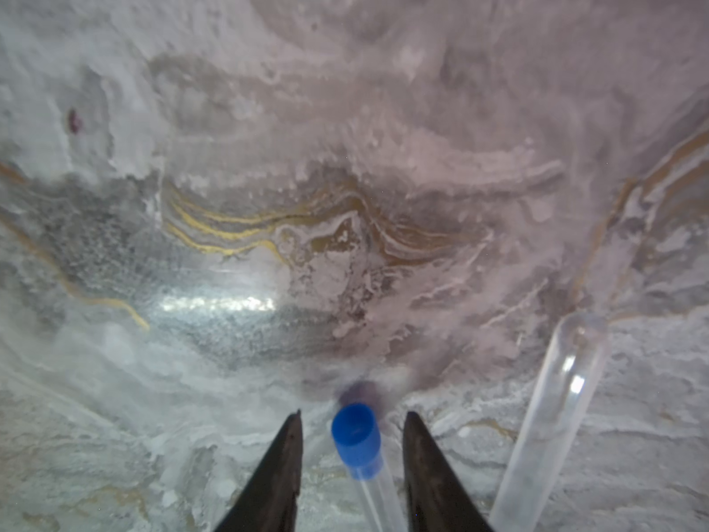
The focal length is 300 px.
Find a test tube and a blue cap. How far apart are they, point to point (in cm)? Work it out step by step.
Test tube: pixel (577, 351), depth: about 9.7 cm
Blue cap: pixel (356, 435), depth: about 9.7 cm
Offset in the image plane: about 7.6 cm
Depth offset = 9.7 - 9.7 = 0.0 cm
Total distance = sqrt(offset in the image plane^2 + depth offset^2) = sqrt(7.6^2 + 0.0^2) = 7.6 cm
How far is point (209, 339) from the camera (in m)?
0.095
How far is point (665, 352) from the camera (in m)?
0.099
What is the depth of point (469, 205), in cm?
7.9
